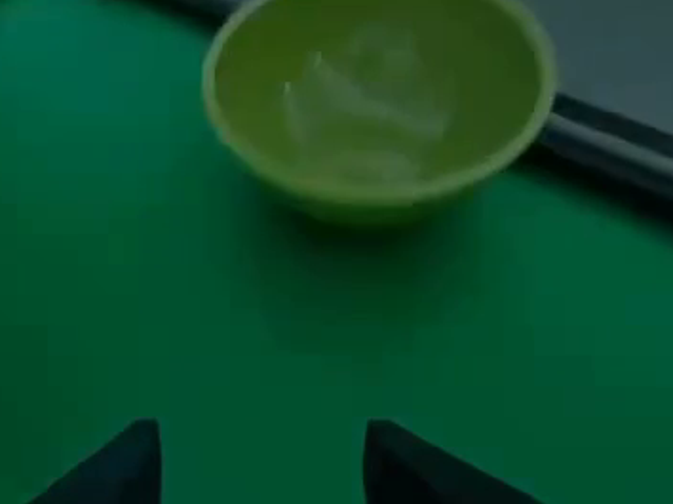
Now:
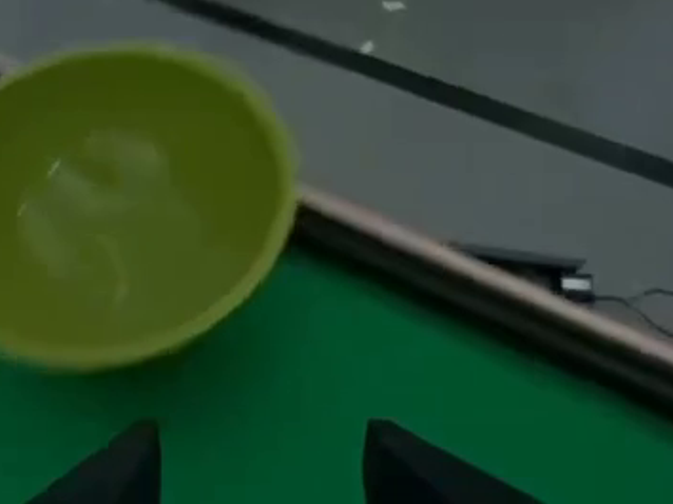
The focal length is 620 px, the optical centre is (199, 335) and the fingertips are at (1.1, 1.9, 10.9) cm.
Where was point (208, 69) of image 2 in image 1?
out of view
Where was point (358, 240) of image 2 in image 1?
[608, 159]
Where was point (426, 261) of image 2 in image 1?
out of view
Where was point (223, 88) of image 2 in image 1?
[498, 10]
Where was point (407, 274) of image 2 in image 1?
[658, 189]
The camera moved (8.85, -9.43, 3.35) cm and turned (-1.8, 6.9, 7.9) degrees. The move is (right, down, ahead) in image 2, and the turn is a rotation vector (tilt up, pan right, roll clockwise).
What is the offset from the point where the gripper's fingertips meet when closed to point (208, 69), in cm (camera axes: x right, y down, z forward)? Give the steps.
In image 1: out of view, so can't triangulate
Depth ~ 31.8 cm
Right of the camera = (x - centre x) * depth / focal length = (208 - 199) * 31.8 / 620 = 0.5 cm
Down from the camera = (y - centre y) * depth / focal length = (69 - 335) * 31.8 / 620 = -13.6 cm
From the fingertips = (right, down, depth) - fingertips = (0.5, -13.6, 31.8) - (1.1, 1.9, 10.9) = (-0.6, -15.5, 20.9) cm
Between the fingers? no
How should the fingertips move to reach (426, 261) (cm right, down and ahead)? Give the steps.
In image 1: out of view, so can't triangulate
Depth ~ 34.2 cm
Right of the camera = (x - centre x) * depth / focal length = (426 - 199) * 34.2 / 620 = 12.5 cm
Down from the camera = (y - centre y) * depth / focal length = (261 - 335) * 34.2 / 620 = -4.1 cm
From the fingertips = (right, down, depth) - fingertips = (12.5, -4.1, 34.2) - (1.1, 1.9, 10.9) = (11.4, -6.0, 23.3) cm
Between the fingers? no
